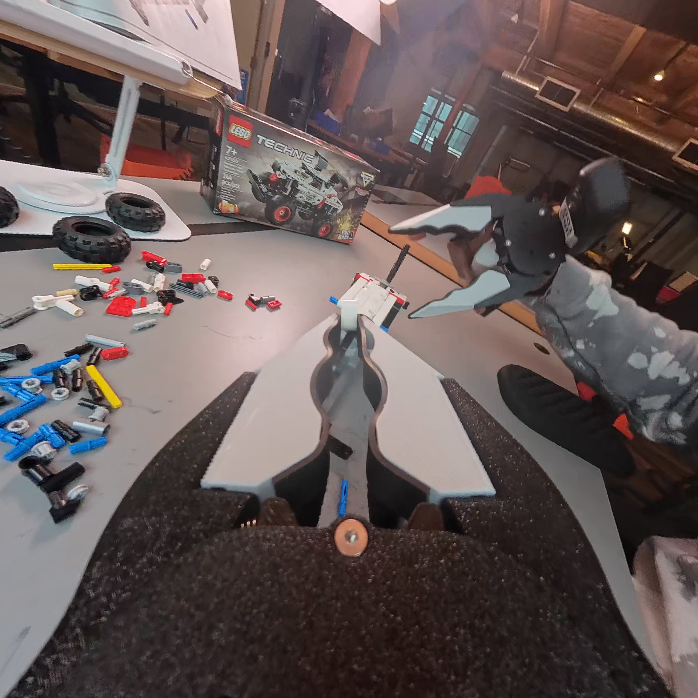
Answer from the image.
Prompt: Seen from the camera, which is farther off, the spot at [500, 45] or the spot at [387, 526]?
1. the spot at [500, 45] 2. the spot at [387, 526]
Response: 1

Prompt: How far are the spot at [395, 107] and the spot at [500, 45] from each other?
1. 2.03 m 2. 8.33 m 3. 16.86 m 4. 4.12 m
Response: 1

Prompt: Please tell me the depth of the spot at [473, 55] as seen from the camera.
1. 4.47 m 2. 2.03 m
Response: 1

